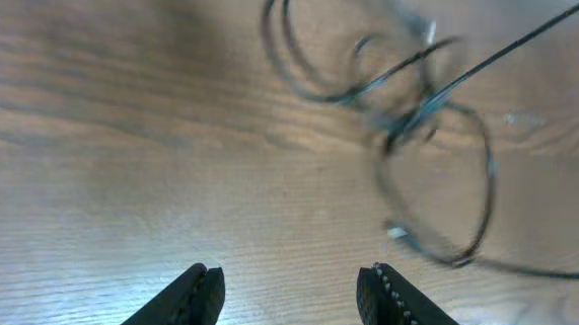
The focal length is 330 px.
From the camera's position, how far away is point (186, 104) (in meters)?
0.24

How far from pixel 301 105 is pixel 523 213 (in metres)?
0.32

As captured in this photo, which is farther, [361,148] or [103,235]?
[361,148]

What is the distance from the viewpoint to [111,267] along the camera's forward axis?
215mm

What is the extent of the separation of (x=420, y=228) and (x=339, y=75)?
170 millimetres

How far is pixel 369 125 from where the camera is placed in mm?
312

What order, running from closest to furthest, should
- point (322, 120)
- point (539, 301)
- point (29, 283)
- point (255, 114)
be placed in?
1. point (29, 283)
2. point (255, 114)
3. point (322, 120)
4. point (539, 301)

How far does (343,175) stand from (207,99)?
132mm

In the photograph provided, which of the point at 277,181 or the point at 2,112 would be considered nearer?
the point at 2,112

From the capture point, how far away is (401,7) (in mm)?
344

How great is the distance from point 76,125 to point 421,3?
1.148 feet

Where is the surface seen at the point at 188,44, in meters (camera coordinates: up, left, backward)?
(0.090, 0.077, -0.250)

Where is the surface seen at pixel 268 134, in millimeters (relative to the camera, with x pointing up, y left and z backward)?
(23, 17, -269)

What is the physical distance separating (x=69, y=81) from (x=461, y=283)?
392 mm

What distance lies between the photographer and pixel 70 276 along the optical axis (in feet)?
0.67

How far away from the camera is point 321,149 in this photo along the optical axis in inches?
11.33

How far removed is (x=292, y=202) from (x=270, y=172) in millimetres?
31

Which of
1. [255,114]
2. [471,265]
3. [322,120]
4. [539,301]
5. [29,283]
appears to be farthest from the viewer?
[539,301]

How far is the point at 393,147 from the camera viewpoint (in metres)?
0.32

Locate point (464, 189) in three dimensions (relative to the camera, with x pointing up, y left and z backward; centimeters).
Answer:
(-3.0, -19.2, -35.6)

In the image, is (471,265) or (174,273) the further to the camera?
(471,265)

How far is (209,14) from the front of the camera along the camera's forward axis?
0.849 feet

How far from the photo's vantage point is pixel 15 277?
19.4cm
